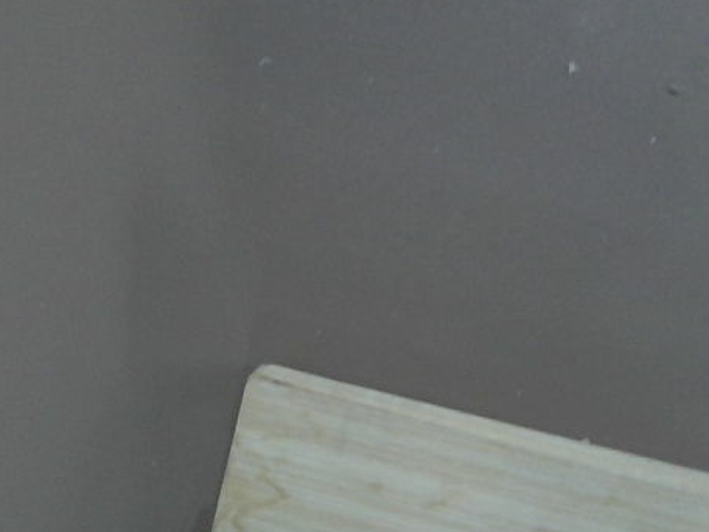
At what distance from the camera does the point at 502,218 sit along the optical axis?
22.5 cm

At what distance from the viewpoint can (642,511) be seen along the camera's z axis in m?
0.216

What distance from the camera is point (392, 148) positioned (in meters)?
0.228

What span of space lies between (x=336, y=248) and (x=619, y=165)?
3.61 inches

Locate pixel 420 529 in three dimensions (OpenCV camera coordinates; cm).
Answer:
(2.1, 8.3, 22.2)

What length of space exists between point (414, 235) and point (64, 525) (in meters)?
0.154

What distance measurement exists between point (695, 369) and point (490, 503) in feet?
0.253

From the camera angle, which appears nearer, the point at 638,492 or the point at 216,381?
the point at 638,492

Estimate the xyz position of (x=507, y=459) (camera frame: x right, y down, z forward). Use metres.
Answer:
(0.047, 0.060, 0.220)

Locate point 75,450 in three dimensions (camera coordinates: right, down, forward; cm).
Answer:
(-9.4, 6.2, 24.4)

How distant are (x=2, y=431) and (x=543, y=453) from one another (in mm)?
180

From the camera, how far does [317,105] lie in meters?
0.229

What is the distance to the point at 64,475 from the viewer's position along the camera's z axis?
245mm

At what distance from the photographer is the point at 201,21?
0.232 meters

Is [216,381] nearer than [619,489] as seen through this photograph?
No

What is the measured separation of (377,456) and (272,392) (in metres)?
0.038

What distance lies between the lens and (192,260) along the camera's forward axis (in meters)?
0.235

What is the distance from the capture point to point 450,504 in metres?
0.221

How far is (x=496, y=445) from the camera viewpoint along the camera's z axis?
220mm

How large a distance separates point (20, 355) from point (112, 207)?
2.35 inches
